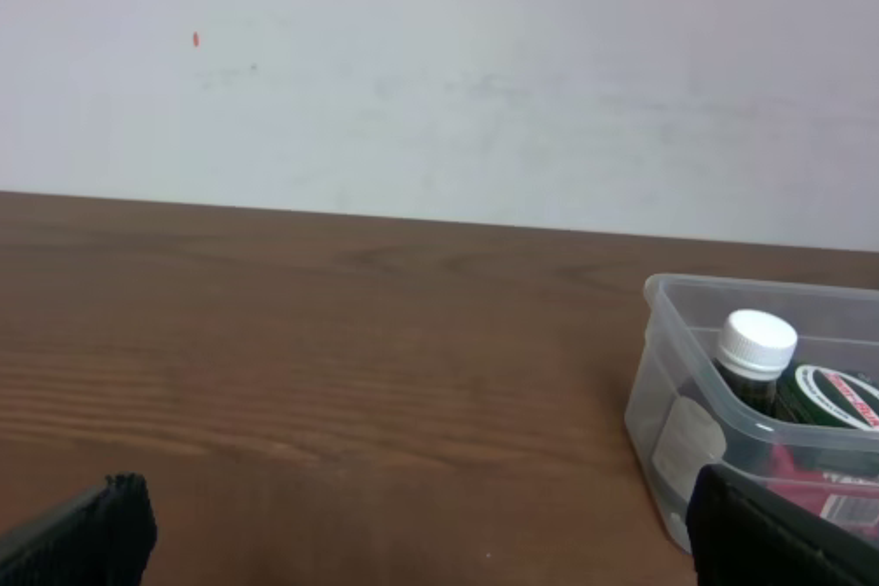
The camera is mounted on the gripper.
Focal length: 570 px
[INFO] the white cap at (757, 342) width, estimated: 0.031 m
